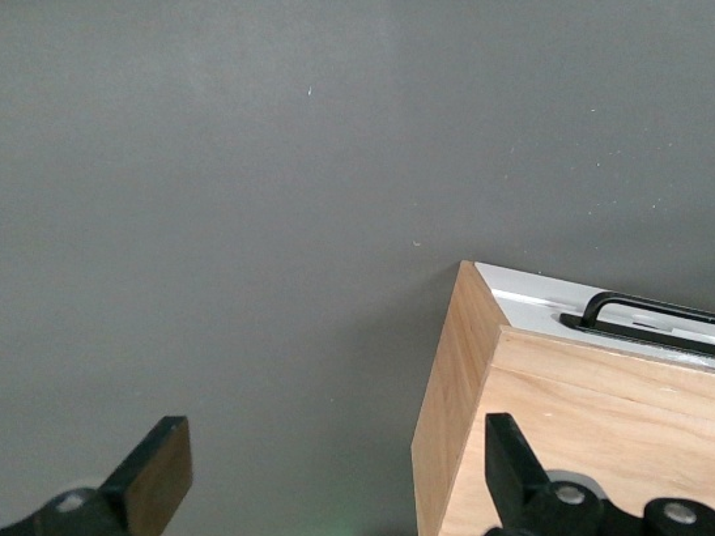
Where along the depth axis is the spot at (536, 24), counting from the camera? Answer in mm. The spot at (536, 24) sits about 510 mm away.
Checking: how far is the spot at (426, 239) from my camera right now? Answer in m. Close to 0.576 m.
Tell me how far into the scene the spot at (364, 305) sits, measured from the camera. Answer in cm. That's 60.0 cm.
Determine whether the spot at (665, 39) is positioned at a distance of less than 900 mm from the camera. yes
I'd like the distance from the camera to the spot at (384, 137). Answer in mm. Estimated at 547 mm.
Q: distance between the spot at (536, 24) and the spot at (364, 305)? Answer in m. 0.356 m or so.
